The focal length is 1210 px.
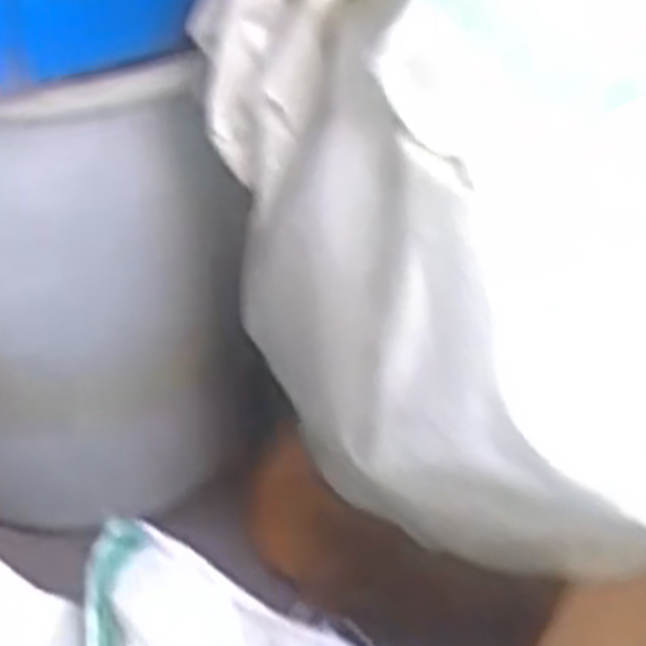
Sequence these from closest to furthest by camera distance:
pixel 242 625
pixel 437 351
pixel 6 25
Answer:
pixel 437 351 < pixel 242 625 < pixel 6 25

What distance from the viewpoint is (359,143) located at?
2.375ft

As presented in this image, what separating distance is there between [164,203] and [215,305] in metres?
0.12

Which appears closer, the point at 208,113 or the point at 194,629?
the point at 194,629

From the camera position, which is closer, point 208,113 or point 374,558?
point 208,113

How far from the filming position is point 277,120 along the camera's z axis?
0.81m

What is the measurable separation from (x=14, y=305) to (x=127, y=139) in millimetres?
203

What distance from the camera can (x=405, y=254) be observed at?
682 millimetres

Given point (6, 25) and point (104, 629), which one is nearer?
point (104, 629)

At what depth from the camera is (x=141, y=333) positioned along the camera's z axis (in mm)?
1031

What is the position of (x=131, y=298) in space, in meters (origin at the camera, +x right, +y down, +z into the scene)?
(-0.160, -0.021, 1.004)

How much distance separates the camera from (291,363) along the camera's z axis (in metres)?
0.79

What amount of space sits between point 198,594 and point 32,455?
38.1cm

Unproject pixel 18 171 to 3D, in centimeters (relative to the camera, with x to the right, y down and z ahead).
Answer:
(-22.7, -11.3, 89.3)

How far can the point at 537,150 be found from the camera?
67.5 cm

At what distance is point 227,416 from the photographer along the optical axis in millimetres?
1104

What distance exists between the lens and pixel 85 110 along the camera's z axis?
0.86 metres

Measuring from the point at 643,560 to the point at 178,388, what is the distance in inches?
19.80

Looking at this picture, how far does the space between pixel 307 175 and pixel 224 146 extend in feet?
0.29

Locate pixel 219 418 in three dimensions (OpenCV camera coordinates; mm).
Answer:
(-95, 85, 1103)

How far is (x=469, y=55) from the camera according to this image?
69.2 centimetres

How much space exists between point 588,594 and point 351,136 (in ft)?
0.98

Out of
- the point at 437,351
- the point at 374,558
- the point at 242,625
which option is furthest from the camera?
the point at 374,558
